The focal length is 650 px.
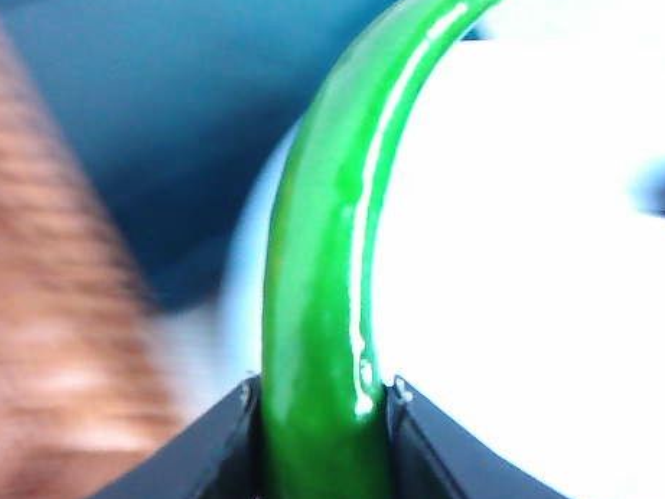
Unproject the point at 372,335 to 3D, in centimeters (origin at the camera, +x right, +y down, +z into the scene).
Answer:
(0.7, 1.4, 10.5)

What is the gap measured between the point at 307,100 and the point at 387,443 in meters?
0.261

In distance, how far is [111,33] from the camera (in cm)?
30.3

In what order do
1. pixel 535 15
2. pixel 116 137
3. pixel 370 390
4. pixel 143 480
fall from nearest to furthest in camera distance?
pixel 143 480 < pixel 370 390 < pixel 116 137 < pixel 535 15

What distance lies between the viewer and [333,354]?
3.91 inches

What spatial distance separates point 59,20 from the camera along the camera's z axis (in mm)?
295

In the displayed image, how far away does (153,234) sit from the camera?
28.8 centimetres

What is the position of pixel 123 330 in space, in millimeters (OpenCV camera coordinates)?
(-70, 27, 219)

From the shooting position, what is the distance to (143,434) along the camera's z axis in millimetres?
222

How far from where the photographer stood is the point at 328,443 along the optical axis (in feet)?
0.317

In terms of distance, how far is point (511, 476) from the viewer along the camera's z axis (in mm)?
76

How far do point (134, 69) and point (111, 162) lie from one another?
4.7 centimetres

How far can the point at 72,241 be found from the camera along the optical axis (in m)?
0.219

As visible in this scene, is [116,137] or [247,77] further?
[247,77]

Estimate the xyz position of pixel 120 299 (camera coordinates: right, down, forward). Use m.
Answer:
(-0.072, 0.017, 0.222)

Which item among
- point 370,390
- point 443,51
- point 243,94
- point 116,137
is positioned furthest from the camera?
point 243,94

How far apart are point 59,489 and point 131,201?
12.0 cm

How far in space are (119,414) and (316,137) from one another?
154mm

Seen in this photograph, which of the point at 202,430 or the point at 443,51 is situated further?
the point at 443,51

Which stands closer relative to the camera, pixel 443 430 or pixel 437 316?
pixel 443 430

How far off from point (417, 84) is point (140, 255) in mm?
189

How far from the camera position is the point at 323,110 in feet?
0.390
